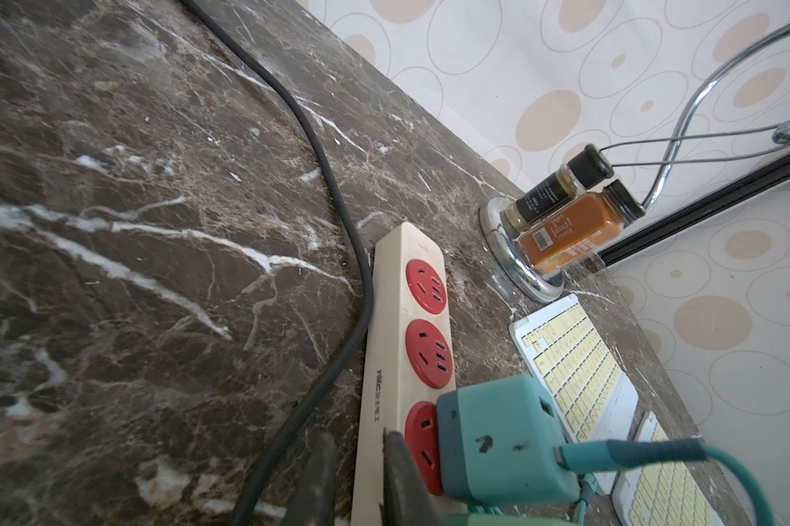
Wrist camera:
[request] How close are the fingertips to the cream power strip, distance-wise?
[reply] The fingertips are 6.7 cm from the cream power strip.
[request] Robot, how far are your fingertips from the free red socket at 423,280?
[reply] Around 12.3 cm, I'd say.
[request] is the teal adapter at 500,433 on the gripper's right side
[reply] Yes
